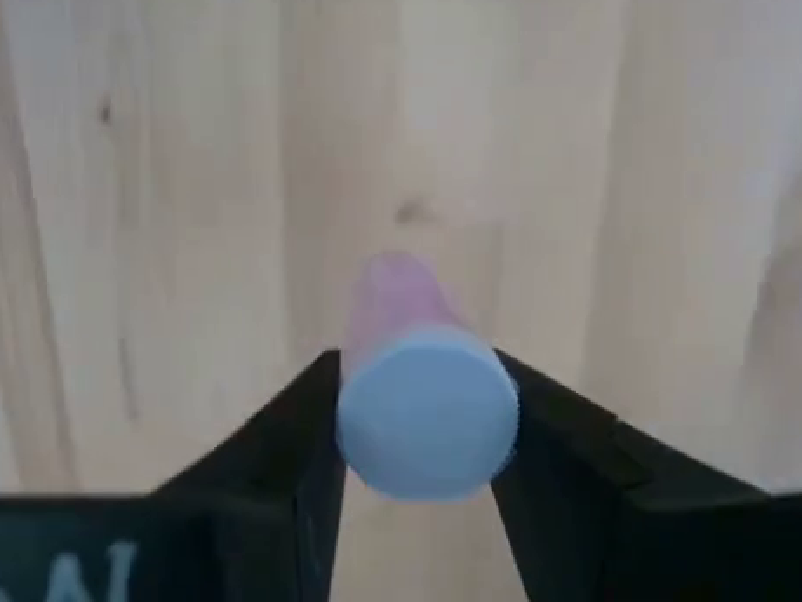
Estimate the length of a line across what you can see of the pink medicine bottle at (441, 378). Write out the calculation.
Physical span ≈ 2.5 cm
Opposite edges: (341, 371), (515, 384)
Apparent span = √((515 - 341)² + (384 - 371)²) = 174 px
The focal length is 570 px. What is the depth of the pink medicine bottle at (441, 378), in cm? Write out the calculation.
Depth = focal length × physical span / apparent span = 570 × 2.5 / 174 = 8.2 cm
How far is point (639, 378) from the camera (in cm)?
28.4
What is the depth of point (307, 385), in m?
0.090
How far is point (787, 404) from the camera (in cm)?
30.7
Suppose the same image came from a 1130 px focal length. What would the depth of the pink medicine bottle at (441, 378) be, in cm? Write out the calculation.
Depth = focal length × physical span / apparent span = 1130 × 2.5 / 174 = 16.2 cm
